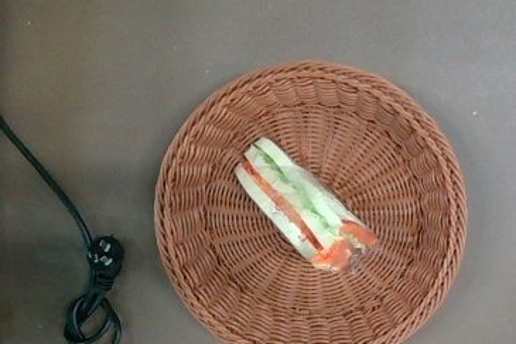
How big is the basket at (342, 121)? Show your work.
Real size ≈ 29.1 cm
Opposite edges: (201, 105), (420, 324)
Size in pixels = sqrt((420 - 201)^2 + (324 - 105)^2) = 310 px
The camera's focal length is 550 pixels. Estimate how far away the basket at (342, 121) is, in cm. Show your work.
Depth = focal length * real size / size in pixels = 550 * 29.1 / 310 = 51.6 cm
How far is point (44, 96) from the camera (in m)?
0.55
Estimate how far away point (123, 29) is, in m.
0.54
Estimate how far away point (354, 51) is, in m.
0.54
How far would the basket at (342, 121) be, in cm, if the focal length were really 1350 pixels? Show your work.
Depth = focal length * real size / size in pixels = 1350 * 29.1 / 310 = 126.7 cm
